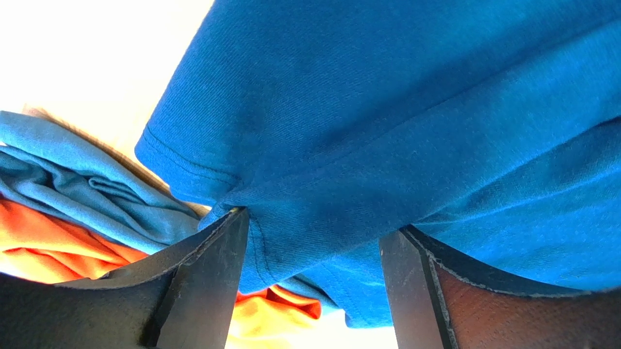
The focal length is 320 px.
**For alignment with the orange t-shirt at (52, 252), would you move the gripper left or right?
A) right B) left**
B) left

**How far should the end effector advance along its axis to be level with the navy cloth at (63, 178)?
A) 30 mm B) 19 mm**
A) 30 mm

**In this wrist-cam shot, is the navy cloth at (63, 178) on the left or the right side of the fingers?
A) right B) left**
B) left

